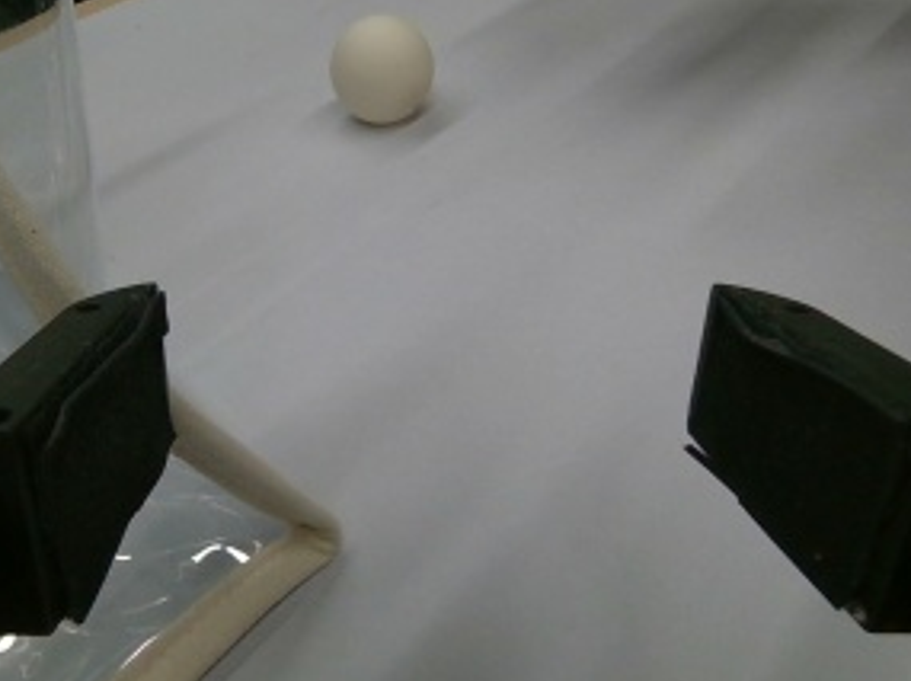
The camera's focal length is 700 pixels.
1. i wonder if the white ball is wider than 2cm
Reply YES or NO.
YES
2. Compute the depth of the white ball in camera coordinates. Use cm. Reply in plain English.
The camera is 25.5cm from the white ball.
